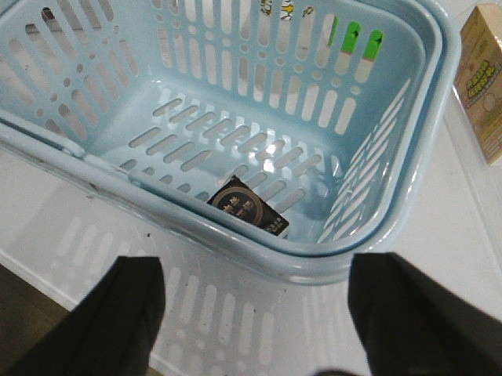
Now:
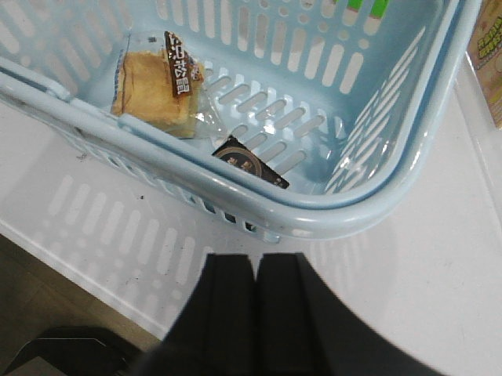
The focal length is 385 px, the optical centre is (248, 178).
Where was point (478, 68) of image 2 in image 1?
[467, 107]
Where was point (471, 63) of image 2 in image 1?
[461, 103]
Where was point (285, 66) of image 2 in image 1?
[283, 109]
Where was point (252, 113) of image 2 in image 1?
[253, 154]
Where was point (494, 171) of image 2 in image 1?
[488, 206]
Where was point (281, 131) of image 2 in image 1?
[281, 171]
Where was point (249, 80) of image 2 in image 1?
[249, 122]
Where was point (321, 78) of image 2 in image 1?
[317, 120]
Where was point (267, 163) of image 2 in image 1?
[268, 201]
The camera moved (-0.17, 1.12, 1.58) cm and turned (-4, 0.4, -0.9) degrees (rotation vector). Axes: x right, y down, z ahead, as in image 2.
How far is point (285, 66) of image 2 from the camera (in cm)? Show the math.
Match in image 1: (283, 109)
Lens distortion: small
Without the rotation = (283, 109) rotated by (4, -0.4, 0.9) degrees = (282, 81)
Disparity in y = 81 - 66 = 15 px
Pixels from centre = 81 - 178 = -97 px
Depth = (focal length * move down - pixels from centre * move ahead) / disparity = (385 * 1.12 - (-97) * 1.58) / 15 = (431.2 - (-153.26)) / 15 = 584.46 / 15 = 39.0 cm
